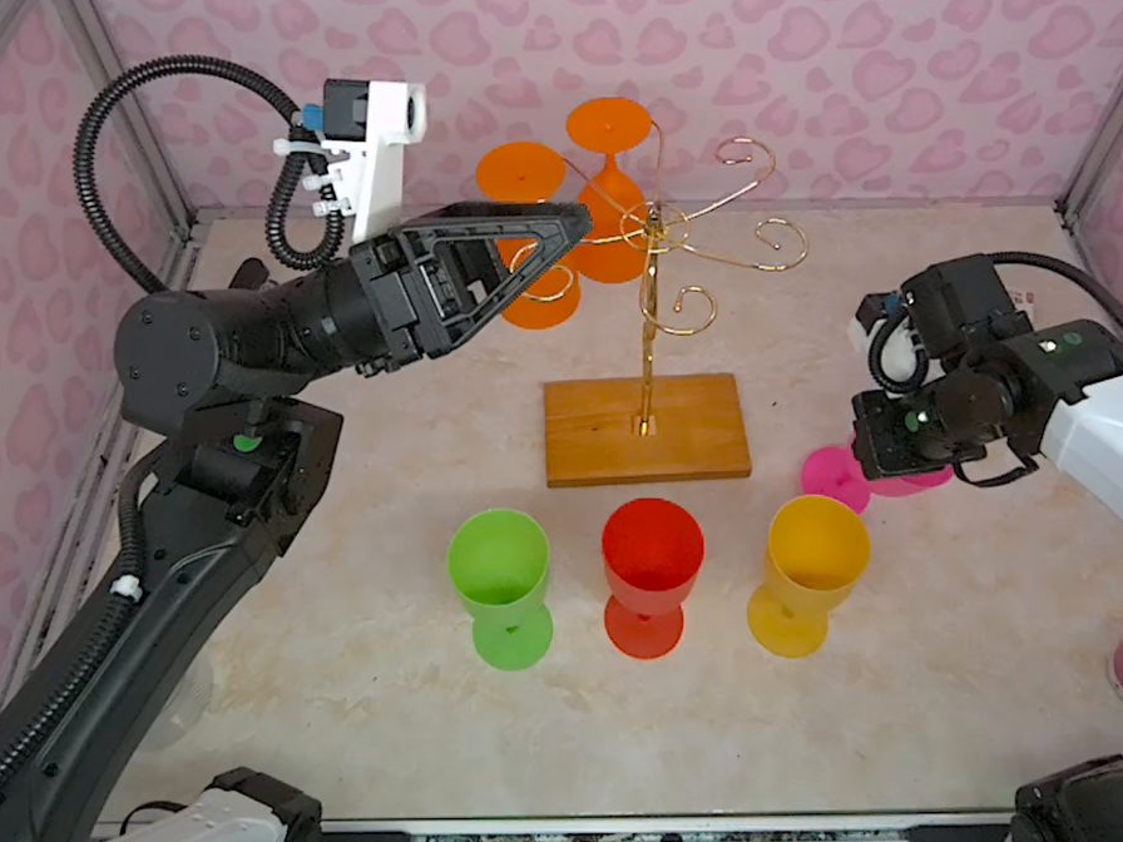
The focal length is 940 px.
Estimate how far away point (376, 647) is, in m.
0.87
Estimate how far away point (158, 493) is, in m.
0.49
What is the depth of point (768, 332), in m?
1.10
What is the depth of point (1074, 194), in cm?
123.5
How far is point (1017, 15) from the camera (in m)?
1.06
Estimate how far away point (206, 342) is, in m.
0.43
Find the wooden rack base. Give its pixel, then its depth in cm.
(698, 419), 100.4 cm
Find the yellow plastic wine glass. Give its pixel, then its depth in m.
(817, 553), 0.809 m
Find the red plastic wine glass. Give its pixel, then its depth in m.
(654, 549), 0.783 m
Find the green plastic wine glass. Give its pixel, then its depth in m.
(499, 561), 0.812 m
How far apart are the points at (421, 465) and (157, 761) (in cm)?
35.1
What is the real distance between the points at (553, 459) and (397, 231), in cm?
57.1
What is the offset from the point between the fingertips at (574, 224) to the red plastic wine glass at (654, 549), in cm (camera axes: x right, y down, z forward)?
6.5, 25.0, 30.0
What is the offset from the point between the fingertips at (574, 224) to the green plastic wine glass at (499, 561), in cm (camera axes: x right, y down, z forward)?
-6.7, 26.9, 32.9
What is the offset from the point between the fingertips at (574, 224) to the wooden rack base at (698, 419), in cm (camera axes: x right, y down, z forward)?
13.0, 17.2, 52.1
